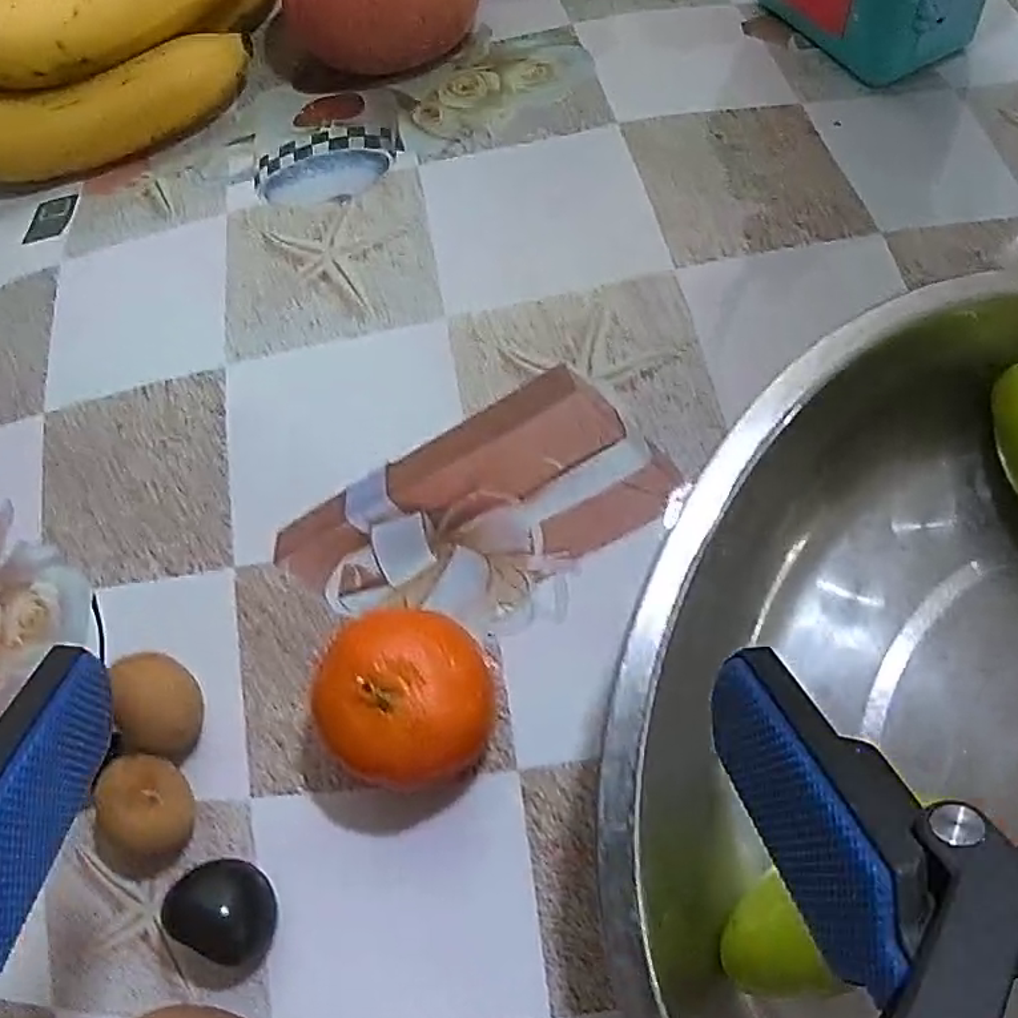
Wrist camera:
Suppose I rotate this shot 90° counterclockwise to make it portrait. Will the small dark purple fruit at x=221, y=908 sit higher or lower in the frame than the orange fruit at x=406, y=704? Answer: Lower
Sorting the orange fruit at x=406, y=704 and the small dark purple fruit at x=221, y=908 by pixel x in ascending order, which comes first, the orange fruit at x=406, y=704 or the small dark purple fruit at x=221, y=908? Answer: The small dark purple fruit
